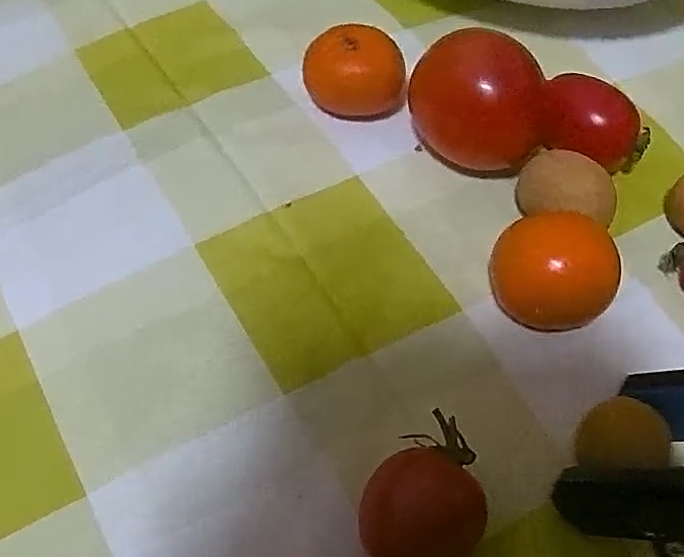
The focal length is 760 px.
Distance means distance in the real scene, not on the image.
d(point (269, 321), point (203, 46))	124 millimeters
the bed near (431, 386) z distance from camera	Not visible
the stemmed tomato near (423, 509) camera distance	153 millimeters
